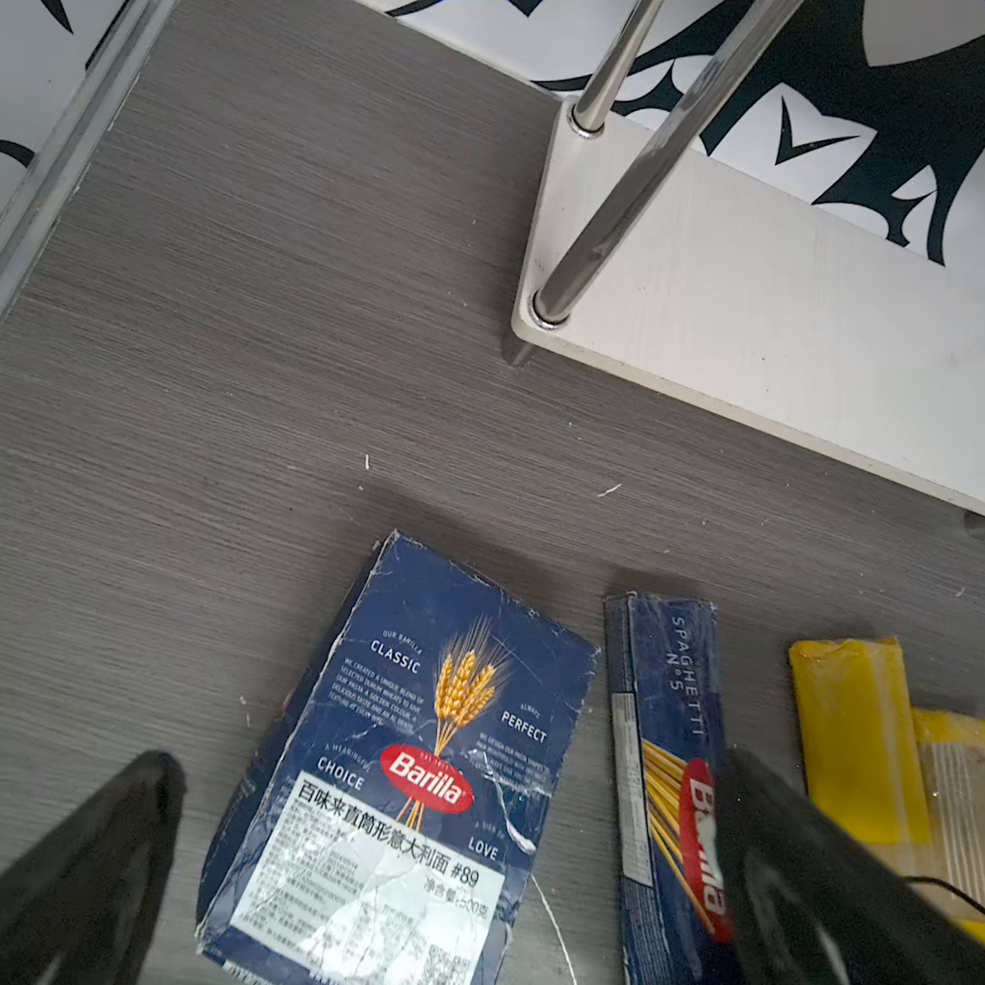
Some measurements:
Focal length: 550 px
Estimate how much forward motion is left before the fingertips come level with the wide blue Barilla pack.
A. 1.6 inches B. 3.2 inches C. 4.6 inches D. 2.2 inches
C. 4.6 inches
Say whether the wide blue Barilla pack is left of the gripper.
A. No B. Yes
B. Yes
